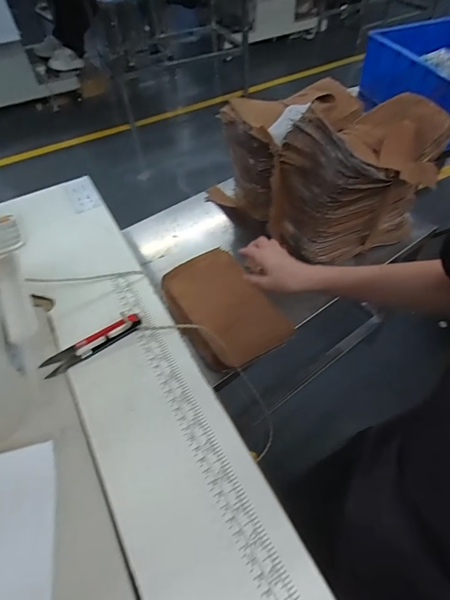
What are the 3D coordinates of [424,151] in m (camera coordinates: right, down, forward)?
(0.347, -0.258, 0.634)

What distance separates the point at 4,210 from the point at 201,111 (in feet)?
7.331

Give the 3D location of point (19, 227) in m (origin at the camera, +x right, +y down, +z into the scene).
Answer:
(-0.270, -0.095, 0.479)

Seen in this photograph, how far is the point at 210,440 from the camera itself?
0.298m

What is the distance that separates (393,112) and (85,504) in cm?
78.4

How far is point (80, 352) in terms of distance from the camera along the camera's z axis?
1.161 feet

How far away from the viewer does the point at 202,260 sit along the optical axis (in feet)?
2.422

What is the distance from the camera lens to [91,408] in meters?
0.320

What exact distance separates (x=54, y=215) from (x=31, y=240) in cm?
4.8

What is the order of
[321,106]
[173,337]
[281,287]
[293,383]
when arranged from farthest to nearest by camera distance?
[293,383], [321,106], [281,287], [173,337]

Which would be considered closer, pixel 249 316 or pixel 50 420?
pixel 50 420

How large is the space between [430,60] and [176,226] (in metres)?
0.976

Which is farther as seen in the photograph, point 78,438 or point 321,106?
point 321,106

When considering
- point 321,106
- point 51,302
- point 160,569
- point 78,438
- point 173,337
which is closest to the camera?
point 160,569

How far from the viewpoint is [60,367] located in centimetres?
34.5

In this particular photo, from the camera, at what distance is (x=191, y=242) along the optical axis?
83.7 centimetres

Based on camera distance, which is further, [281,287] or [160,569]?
[281,287]

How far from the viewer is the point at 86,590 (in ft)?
0.779

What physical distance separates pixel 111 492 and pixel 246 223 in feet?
2.229

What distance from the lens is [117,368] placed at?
34.4cm

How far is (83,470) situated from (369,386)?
2.550ft

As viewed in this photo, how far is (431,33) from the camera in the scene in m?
1.332

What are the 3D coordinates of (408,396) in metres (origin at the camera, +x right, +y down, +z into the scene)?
(0.435, 0.228, 0.841)
